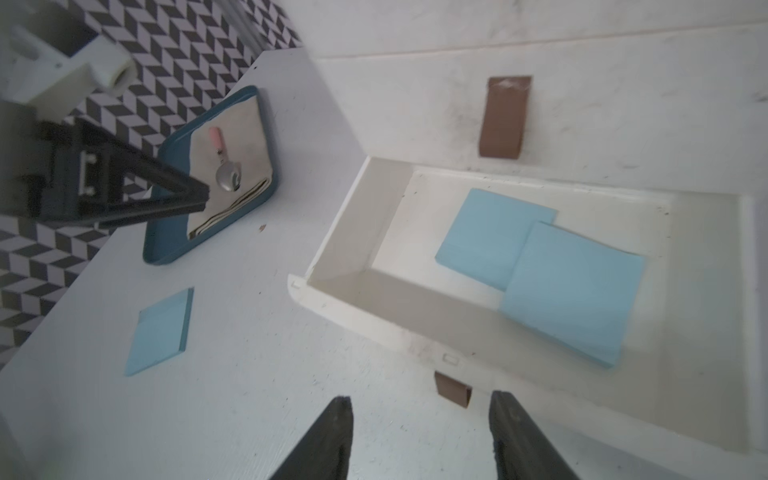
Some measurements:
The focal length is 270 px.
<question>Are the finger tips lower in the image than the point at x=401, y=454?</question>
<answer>No.</answer>
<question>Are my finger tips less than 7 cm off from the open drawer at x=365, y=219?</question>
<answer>No.</answer>
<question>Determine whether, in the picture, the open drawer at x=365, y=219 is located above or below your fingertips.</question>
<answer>Above.</answer>
